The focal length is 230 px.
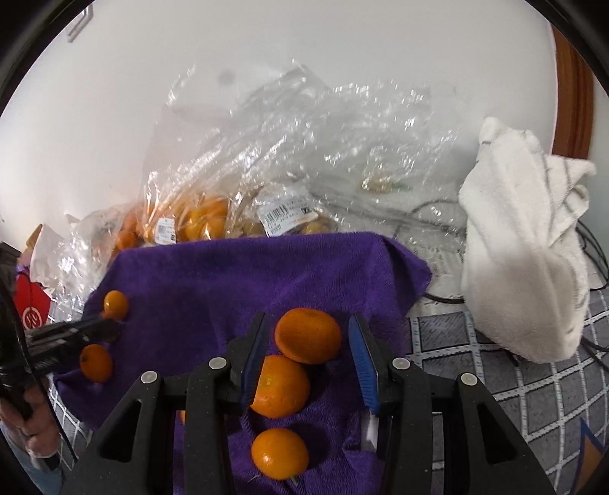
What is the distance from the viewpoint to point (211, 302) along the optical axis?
201 mm

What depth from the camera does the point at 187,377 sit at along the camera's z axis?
71 millimetres

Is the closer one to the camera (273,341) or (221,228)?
(273,341)

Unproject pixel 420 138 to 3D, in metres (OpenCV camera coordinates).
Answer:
(0.115, -0.126, 0.201)

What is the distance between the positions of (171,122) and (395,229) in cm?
31.7

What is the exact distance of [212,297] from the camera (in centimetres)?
20.4

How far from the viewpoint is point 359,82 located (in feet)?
0.729

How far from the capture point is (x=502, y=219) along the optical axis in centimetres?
11.9

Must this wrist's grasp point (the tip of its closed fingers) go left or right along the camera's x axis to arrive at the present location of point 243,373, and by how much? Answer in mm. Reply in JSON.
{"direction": "left", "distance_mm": 24}

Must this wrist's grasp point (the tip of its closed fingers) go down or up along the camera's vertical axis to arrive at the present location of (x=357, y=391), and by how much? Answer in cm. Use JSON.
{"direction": "down", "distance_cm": 4.0}

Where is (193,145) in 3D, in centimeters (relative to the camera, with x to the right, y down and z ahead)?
(-15.6, -15.4, 26.2)

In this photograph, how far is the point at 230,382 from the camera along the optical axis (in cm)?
7.0

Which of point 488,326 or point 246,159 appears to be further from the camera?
point 246,159

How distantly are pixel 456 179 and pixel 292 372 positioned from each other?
0.250 meters

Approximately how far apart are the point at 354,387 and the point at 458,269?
13.5cm

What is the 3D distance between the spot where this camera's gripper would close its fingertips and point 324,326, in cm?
0.9

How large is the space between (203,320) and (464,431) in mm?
201

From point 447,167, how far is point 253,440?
29.9 centimetres

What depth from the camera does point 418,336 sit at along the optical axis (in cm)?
14.6

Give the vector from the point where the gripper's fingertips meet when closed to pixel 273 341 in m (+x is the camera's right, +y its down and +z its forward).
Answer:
(-0.027, 0.023, 0.034)

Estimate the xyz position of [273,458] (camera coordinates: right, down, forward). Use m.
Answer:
(-0.018, 0.103, 0.088)

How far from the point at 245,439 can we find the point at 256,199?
216mm

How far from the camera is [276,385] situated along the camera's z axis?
0.380ft

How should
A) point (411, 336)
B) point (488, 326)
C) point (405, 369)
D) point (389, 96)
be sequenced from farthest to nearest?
point (389, 96) → point (411, 336) → point (488, 326) → point (405, 369)

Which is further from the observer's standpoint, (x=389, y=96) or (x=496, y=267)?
(x=389, y=96)

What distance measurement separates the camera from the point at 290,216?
22.2cm

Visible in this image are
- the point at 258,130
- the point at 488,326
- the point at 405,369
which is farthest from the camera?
the point at 258,130
